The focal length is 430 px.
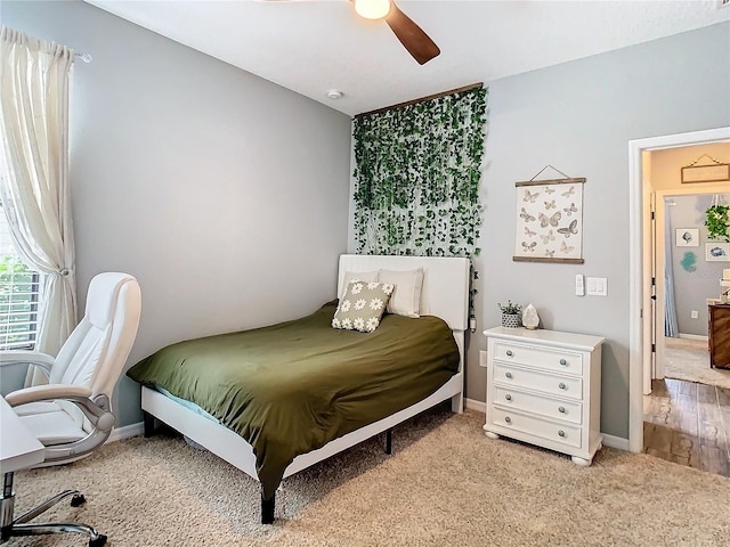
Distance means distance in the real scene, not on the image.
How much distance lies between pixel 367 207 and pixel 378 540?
3.02m

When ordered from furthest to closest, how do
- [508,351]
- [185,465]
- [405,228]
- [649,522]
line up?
1. [405,228]
2. [508,351]
3. [185,465]
4. [649,522]

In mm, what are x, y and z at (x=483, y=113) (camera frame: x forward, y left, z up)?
(3508, -974, 1322)

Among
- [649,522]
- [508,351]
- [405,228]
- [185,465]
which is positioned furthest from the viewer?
[405,228]

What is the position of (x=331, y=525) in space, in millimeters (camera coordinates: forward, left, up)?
(1950, 154, -1158)

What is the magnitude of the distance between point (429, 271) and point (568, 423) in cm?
154

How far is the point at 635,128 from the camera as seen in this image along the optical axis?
2832 millimetres

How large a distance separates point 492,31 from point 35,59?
2.69m

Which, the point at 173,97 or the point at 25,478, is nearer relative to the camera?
the point at 25,478

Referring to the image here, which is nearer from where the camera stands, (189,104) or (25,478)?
(25,478)

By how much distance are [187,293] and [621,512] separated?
9.60 feet

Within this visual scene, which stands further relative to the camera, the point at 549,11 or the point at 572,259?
the point at 572,259

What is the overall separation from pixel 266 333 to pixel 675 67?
3.27 meters

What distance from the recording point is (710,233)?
6.06 m

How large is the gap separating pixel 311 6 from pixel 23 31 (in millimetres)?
1607

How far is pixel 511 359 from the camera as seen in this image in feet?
9.59

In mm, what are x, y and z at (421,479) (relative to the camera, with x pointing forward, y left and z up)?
(2377, -316, -1151)

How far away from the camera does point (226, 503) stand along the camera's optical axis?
2107 mm

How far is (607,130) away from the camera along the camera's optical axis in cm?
294

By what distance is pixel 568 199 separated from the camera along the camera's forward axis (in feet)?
10.2

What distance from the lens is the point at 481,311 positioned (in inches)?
139

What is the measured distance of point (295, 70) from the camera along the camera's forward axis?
11.0ft

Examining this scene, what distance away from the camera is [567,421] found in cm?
267
